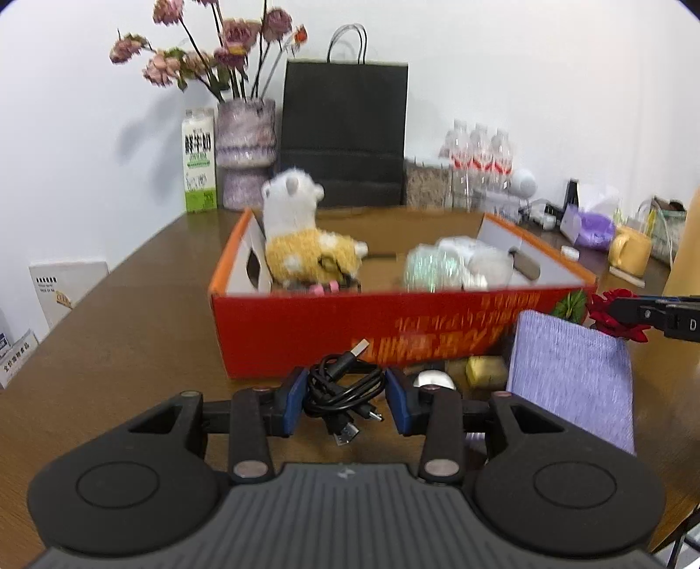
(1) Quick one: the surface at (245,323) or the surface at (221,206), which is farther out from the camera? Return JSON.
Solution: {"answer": "surface at (221,206)"}
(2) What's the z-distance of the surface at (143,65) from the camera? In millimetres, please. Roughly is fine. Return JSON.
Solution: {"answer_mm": 561}
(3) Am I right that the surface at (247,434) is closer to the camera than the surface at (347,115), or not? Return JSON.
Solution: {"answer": true}
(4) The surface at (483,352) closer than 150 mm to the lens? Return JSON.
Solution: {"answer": false}
